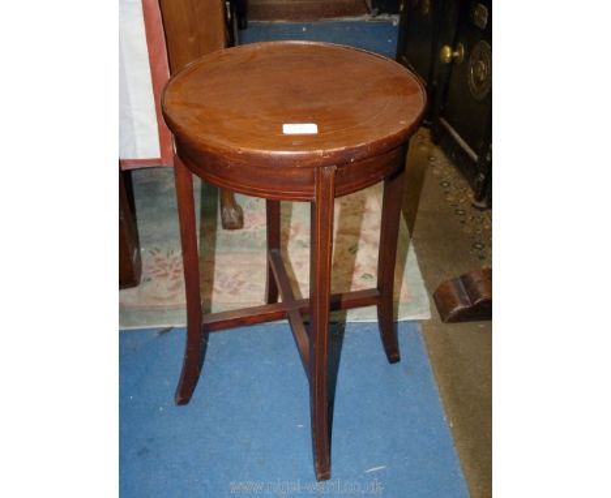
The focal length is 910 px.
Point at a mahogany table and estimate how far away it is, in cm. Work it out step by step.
Location: (291, 167)
Edges: (295, 42), (319, 476)
Size in the image = √((319 - 295)² + (476 - 42)²) = 435 px
Real size ≈ 71.5 cm
Depth = focal length · real size / size in the image = 910 · 71.5 / 435 = 149.6 cm
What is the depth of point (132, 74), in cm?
208.3
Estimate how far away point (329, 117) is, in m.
1.46
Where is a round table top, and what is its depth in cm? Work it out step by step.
Location: (298, 99)
Edges: (162, 102), (423, 104)
Size in the image = √((423 - 162)² + (104 - 102)²) = 261 px
Real size ≈ 42.9 cm
Depth = focal length · real size / size in the image = 910 · 42.9 / 261 = 149.6 cm
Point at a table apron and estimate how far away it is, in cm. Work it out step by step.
Location: (289, 176)
Edges: (184, 163), (401, 168)
Size in the image = √((401 - 184)² + (168 - 163)²) = 217 px
Real size ≈ 34.1 cm
Depth = focal length · real size / size in the image = 910 · 34.1 / 217 = 143.0 cm
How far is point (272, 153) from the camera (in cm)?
137.3
